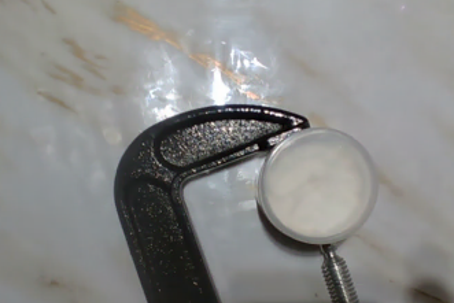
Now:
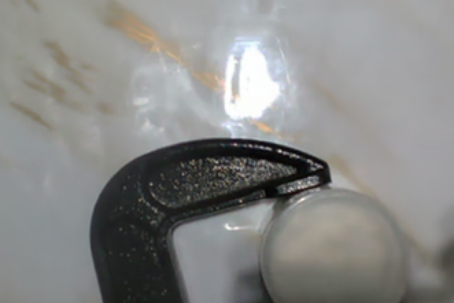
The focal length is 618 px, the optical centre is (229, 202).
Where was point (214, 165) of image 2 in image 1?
[213, 128]
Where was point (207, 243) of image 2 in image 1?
[213, 196]
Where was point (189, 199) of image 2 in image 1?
[195, 158]
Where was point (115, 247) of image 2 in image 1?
[137, 203]
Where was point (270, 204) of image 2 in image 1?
[263, 157]
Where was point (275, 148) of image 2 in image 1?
[262, 110]
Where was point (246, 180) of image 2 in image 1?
[241, 138]
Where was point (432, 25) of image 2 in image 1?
out of view
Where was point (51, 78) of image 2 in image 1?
[70, 69]
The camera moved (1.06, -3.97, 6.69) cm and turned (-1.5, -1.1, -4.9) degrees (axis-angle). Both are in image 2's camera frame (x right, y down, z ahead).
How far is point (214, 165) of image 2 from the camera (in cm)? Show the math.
Match in image 1: (213, 128)
Lens distortion: small
Corrected for the turn = (213, 128) rotated by (1.5, 1.1, 4.9) degrees = (232, 111)
Disparity in y = 111 − 165 = -54 px
Pixels from centre = 111 − 202 = -91 px
Depth = (focal length × move down − pixels from centre × move ahead) ÷ disparity = (618 × (-3.97) − (-91) × 6.69) ÷ (-54) = (-2453.46 − (-608.79)) ÷ (-54) = -1844.67 ÷ (-54) = 34.2 cm
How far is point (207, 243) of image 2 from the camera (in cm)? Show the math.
Match in image 1: (213, 196)
Lens distortion: small
Corrected for the turn = (213, 196) rotated by (1.5, 1.1, 4.9) degrees = (226, 179)
Disparity in y = 179 − 243 = -64 px
Pixels from centre = 179 − 202 = -23 px
Depth = (focal length × move down − pixels from centre × move ahead) ÷ disparity = (618 × (-3.97) − (-23) × 6.69) ÷ (-64) = (-2453.46 − (-153.87)) ÷ (-64) = -2299.59 ÷ (-64) = 35.9 cm
